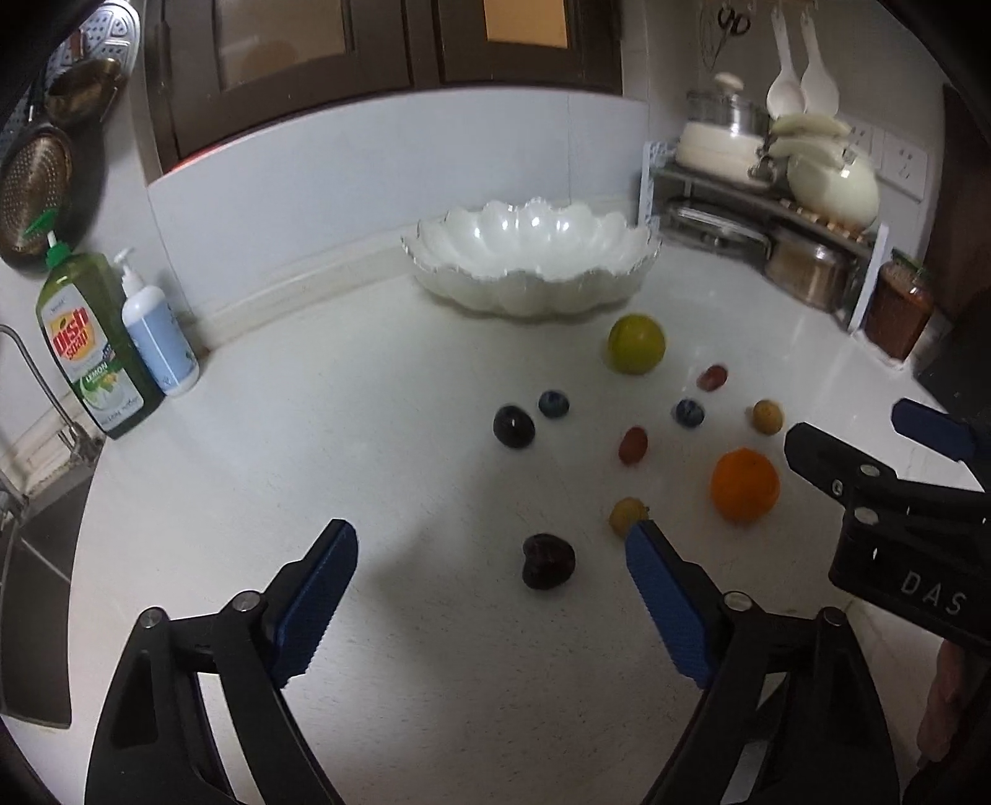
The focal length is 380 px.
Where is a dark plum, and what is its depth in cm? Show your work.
Position in the image: (513, 426)
Opposite edges: (497, 411), (530, 444)
Span in pixels = sqrt((530 - 497)^2 + (444 - 411)^2) = 47 px
Physical span ≈ 3.1 cm
Depth = focal length * physical span / span in pixels = 380 * 3.1 / 47 = 25.1 cm
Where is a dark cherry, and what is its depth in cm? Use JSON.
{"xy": [547, 561], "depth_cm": 17.5}
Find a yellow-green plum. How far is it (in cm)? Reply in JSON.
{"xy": [637, 345], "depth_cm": 27.6}
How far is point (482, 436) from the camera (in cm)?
26.5
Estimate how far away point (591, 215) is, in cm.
45.4
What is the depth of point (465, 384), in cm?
30.7
